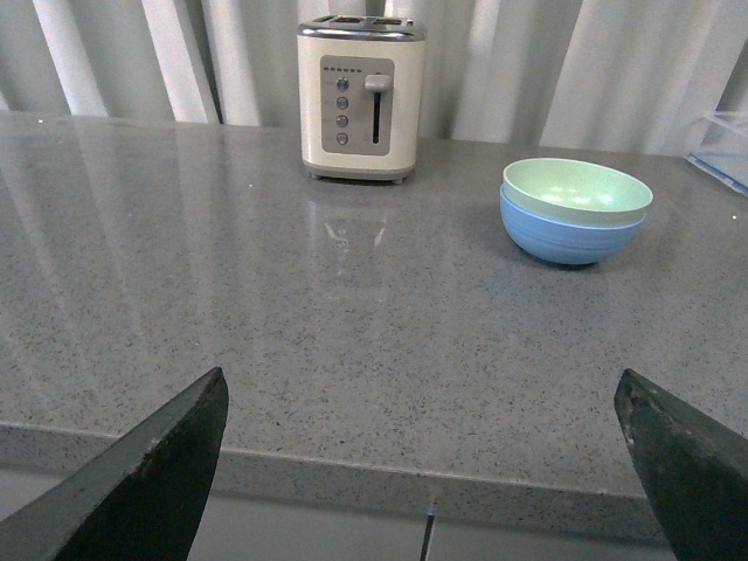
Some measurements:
Straight-line range from the fingertips to the blue bowl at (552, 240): 35.2 centimetres.
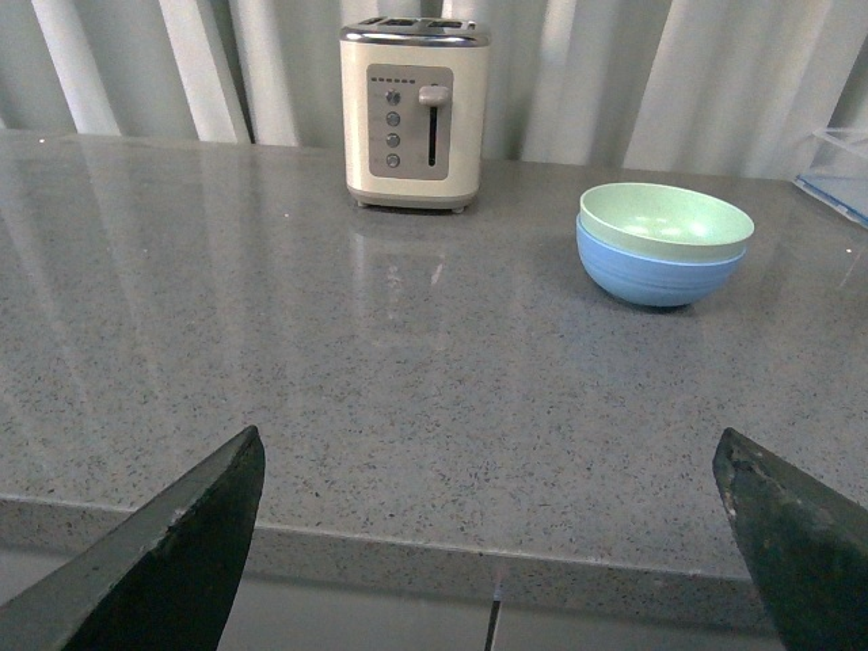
Straight-line range from the fingertips to the blue bowl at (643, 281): 35.2 centimetres.
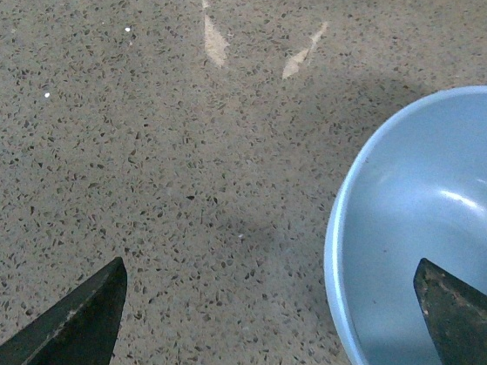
Straight-line range from the fingertips to the blue bowl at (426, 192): 11.0 centimetres.
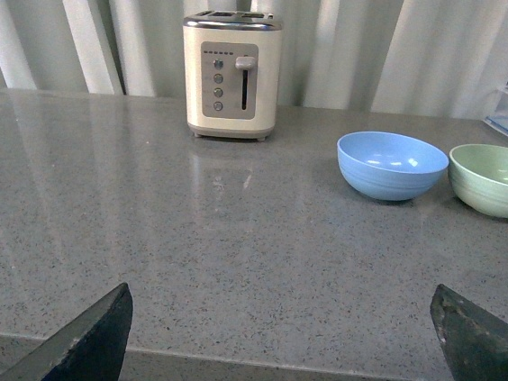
Straight-line range from the fingertips to the green bowl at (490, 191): 39.6 centimetres.
